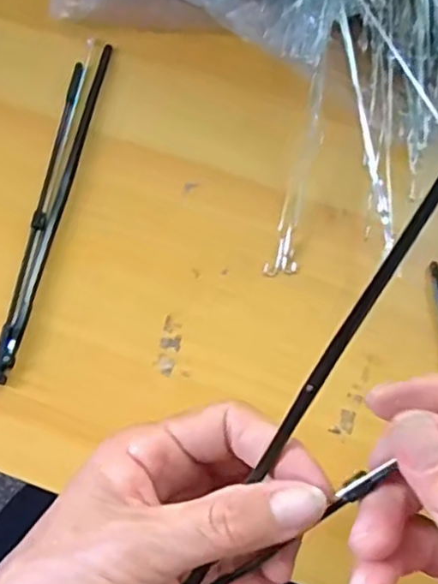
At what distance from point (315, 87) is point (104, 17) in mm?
123

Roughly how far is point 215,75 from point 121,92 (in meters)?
0.05

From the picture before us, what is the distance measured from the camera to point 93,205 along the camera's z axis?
34.9cm

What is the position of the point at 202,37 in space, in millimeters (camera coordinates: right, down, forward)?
(-12, -136, 386)

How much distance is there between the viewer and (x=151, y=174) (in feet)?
1.18

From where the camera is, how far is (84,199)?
350 mm

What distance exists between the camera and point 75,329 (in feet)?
1.07

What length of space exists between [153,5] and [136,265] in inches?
5.65

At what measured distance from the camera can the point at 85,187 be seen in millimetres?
352

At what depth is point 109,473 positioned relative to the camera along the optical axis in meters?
0.23

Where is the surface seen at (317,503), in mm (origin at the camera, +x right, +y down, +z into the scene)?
(30, 66, 209)

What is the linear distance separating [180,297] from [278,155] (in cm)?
9.1

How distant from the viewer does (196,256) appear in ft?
1.14

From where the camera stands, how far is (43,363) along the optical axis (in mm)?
322

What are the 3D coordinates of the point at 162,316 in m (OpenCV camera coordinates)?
(-0.029, 0.013, 0.335)

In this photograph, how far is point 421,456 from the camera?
0.639 feet
